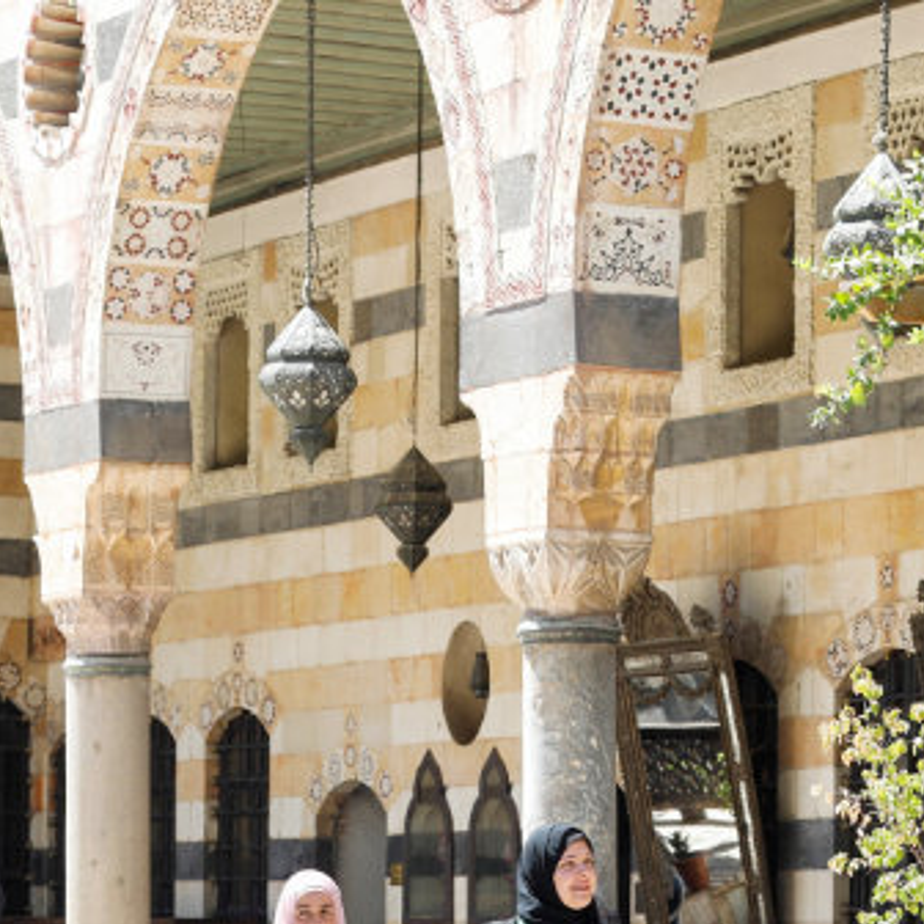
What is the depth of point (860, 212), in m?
10.984
